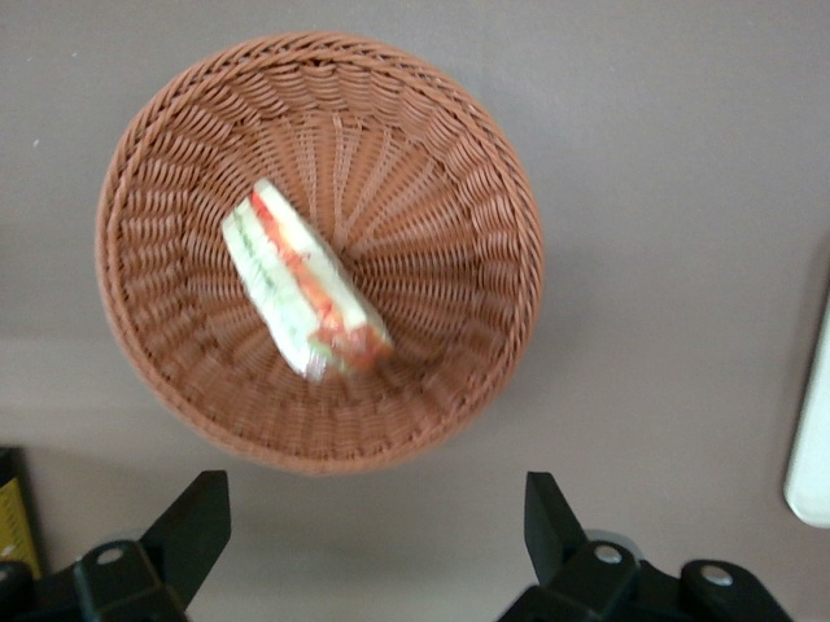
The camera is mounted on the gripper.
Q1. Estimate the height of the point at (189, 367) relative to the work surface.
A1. 38 mm

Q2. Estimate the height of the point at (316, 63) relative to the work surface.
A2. 43 mm

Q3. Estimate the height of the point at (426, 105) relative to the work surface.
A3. 42 mm

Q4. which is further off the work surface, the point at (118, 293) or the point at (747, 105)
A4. The point at (118, 293)

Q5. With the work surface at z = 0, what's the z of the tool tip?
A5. 237 mm

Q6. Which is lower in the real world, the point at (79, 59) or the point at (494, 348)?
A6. The point at (79, 59)

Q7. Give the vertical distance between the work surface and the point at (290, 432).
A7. 40 mm

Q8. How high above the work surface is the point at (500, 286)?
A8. 32 mm

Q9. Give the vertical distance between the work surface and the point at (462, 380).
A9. 37 mm

